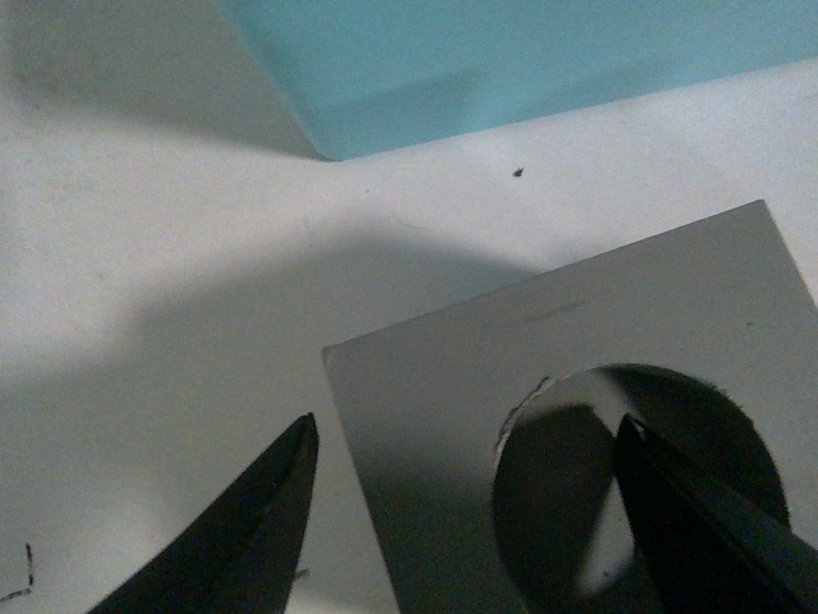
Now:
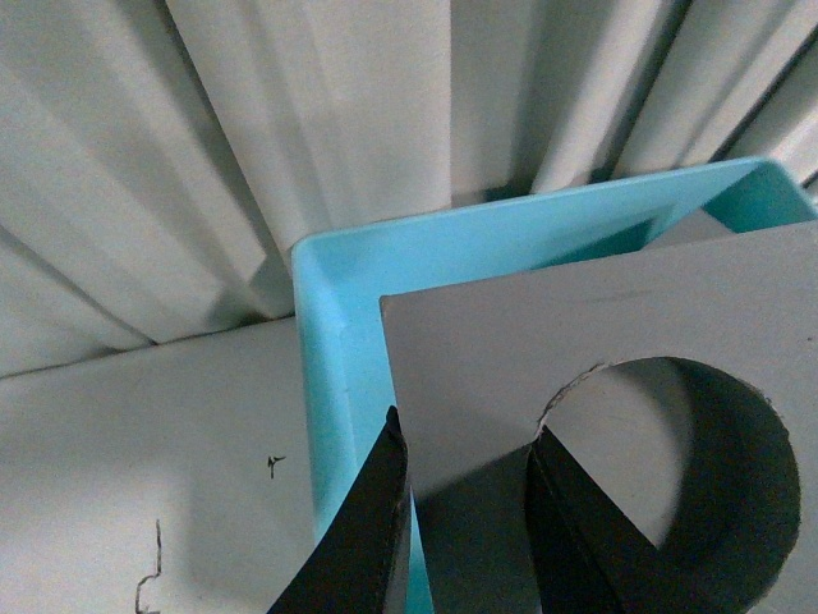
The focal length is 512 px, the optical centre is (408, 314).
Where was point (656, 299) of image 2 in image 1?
moved
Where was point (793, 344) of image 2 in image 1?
moved
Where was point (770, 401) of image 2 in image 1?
moved
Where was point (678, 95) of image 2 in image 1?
out of view
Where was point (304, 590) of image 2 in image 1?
on the gripper
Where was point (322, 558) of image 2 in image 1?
on the gripper
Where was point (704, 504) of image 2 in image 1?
moved
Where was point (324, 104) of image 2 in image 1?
out of view
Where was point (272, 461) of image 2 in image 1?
out of view
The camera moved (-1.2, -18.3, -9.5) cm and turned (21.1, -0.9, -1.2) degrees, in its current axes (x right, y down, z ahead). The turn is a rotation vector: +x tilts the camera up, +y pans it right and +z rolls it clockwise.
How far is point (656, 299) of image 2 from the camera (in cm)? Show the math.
In image 1: it moved, so can't triangulate
Depth ~ 9.3 cm
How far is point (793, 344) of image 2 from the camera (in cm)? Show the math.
In image 1: it moved, so can't triangulate
Depth ~ 9.2 cm
